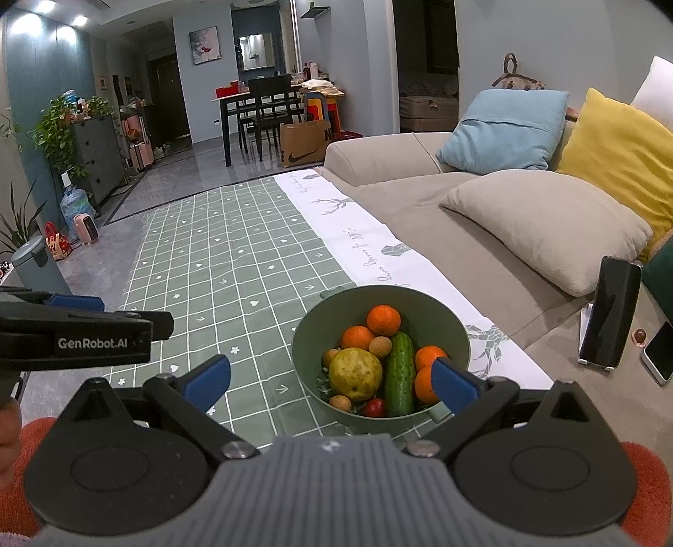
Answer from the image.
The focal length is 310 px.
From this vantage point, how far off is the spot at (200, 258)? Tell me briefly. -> Relative to the camera, the spot at (200, 258) sits at a depth of 67 centimeters.
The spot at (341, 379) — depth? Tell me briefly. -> Along the camera's viewing axis, the spot at (341, 379) is 33 centimeters out.
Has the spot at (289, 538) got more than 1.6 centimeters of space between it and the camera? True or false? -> True
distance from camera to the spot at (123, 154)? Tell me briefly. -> The spot at (123, 154) lies at roughly 339 centimeters from the camera.
